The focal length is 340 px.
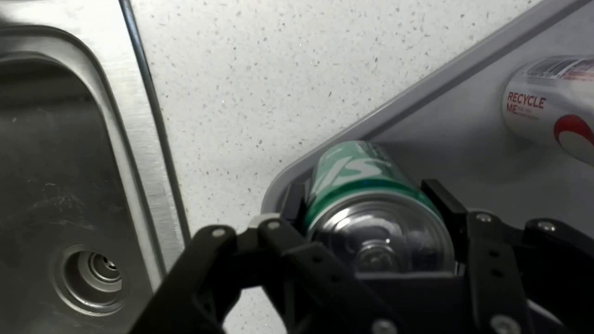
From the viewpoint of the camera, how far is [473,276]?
84mm

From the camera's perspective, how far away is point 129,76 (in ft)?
0.835

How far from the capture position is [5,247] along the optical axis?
47.0 cm

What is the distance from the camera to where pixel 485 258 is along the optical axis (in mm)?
92

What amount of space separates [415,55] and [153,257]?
270mm

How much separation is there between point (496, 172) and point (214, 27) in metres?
0.233

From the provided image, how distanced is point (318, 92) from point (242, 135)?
0.068 meters

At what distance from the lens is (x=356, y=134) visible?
9.40 inches

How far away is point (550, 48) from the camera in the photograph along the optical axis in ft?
0.749

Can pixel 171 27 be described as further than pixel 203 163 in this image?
No

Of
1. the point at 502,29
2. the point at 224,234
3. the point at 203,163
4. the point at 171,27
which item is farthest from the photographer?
the point at 203,163

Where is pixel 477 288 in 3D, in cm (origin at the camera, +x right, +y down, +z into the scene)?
(4.2, 3.0, 8.0)

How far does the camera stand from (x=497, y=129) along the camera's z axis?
246 millimetres

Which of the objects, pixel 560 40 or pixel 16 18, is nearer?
pixel 560 40

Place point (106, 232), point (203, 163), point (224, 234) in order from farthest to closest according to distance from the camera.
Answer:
point (106, 232) > point (203, 163) > point (224, 234)

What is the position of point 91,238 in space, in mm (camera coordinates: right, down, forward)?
(-280, 101, 455)

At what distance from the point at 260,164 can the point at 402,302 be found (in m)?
0.195

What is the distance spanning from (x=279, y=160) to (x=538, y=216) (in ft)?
0.672

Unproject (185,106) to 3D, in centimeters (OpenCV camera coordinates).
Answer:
(-8.8, -4.3, 26.0)

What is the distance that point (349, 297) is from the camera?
7.8 cm

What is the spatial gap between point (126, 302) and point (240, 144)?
368mm

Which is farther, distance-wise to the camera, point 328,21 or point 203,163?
point 203,163

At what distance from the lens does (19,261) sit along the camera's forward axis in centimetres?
47.5
